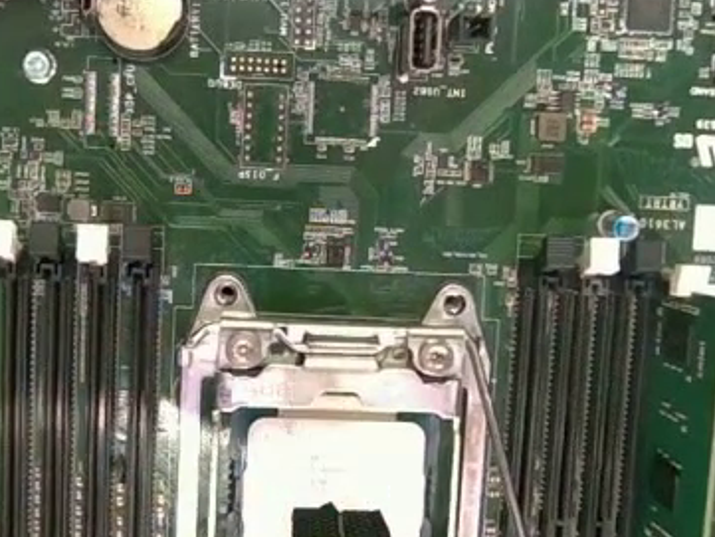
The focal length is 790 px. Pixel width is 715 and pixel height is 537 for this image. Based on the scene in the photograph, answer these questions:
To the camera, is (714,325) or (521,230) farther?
(521,230)

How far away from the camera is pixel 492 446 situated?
0.666 feet

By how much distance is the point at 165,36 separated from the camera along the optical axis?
177 millimetres

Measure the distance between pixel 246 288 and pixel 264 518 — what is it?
5.6cm

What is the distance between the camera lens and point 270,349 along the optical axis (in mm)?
189

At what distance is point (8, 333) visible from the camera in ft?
0.600

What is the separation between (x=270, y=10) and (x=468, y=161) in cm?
6.1

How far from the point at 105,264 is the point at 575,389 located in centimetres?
12.0

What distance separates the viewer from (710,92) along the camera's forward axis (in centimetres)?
20.1

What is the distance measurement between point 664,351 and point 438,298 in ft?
0.180

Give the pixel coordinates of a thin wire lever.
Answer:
(498,450)

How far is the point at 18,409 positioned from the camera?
0.610ft

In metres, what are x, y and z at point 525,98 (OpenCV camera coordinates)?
(0.041, -0.042, 0.196)

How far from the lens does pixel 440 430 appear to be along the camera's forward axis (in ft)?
0.647

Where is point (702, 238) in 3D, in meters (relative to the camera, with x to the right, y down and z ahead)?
(0.087, -0.008, 0.205)

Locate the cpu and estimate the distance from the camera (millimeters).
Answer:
[325,476], 191 millimeters

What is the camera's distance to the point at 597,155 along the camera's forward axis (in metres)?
0.199

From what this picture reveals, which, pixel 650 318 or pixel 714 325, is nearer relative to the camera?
pixel 714 325
